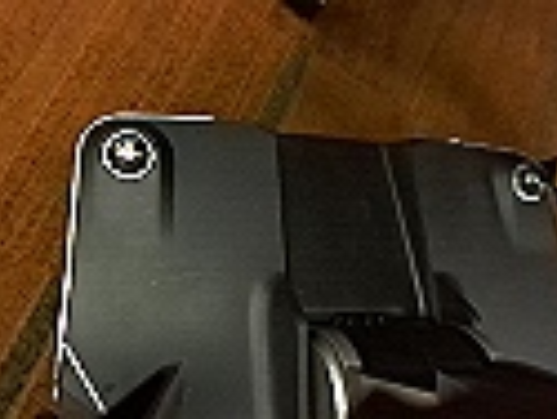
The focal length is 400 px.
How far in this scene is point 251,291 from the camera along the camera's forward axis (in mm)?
425

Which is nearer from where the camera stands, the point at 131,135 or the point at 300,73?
the point at 131,135

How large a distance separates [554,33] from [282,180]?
102.3cm

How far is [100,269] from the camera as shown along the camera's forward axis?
0.389 metres

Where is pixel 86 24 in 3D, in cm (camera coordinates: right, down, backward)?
(-34.5, -33.4, -70.2)

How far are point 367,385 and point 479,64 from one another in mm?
931

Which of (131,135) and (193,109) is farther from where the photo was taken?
(193,109)

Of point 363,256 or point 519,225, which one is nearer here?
point 363,256

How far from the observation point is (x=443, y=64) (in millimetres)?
972

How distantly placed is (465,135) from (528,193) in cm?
41.3

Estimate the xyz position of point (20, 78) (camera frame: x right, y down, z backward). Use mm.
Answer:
(-436, -223, -649)

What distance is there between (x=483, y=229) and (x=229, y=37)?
22.34 inches

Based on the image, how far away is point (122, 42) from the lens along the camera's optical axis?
2.353ft

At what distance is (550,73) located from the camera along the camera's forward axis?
1.078 metres

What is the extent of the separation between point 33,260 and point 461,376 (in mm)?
605

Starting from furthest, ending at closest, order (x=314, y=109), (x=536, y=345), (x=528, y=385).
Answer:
(x=314, y=109) → (x=536, y=345) → (x=528, y=385)

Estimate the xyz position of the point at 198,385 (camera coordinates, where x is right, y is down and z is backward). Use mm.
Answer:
(-77, 169, -383)

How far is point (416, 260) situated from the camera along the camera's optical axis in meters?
0.526

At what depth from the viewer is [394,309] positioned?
1.641 ft

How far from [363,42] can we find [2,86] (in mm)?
714

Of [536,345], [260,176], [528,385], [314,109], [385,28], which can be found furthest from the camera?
[385,28]

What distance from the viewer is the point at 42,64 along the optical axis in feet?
2.180

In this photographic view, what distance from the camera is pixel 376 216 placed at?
0.536 metres
